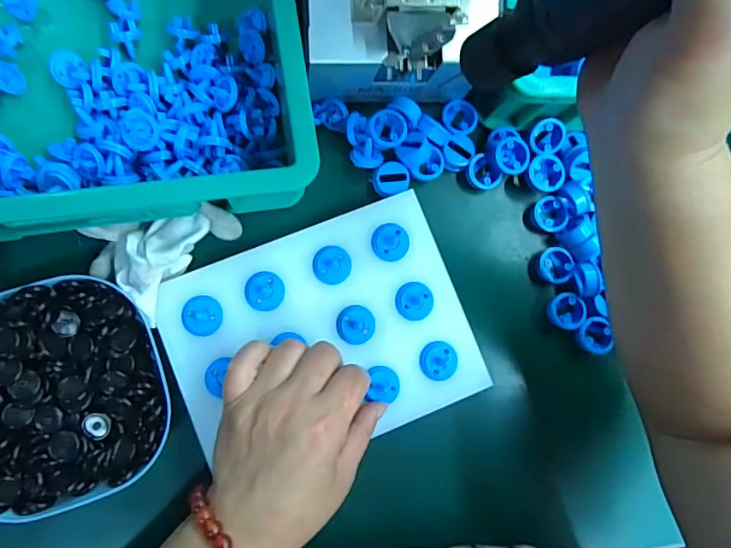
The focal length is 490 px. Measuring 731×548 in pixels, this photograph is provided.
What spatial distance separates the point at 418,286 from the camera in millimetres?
341

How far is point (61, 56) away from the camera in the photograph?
0.323 meters

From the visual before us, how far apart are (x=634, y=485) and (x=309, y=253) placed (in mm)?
293

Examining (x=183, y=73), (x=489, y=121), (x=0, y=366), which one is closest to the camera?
(x=0, y=366)

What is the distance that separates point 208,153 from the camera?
0.324 meters

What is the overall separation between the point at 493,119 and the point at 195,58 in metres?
0.224

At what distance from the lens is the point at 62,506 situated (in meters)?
0.298

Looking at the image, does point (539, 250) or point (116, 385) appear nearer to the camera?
point (116, 385)

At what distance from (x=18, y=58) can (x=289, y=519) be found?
0.355 m

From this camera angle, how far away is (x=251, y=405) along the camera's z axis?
273mm

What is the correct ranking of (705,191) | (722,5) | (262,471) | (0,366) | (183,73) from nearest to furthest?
(722,5)
(705,191)
(262,471)
(0,366)
(183,73)

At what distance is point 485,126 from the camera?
37.8 cm

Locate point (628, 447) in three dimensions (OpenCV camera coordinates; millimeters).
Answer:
(195, 129, 380)

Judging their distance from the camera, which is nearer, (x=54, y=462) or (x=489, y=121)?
(x=54, y=462)

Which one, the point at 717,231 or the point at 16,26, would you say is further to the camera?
the point at 16,26

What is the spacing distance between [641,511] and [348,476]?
23.0 centimetres

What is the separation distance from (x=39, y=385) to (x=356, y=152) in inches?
10.48

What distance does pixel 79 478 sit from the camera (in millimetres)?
299

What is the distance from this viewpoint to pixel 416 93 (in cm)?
36.1

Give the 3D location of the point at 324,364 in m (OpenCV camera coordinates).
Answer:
(-0.025, 0.054, 0.290)

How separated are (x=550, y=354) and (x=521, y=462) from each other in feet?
0.277

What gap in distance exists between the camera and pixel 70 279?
0.308 meters

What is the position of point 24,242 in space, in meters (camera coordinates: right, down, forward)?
(-0.241, -0.022, 0.327)
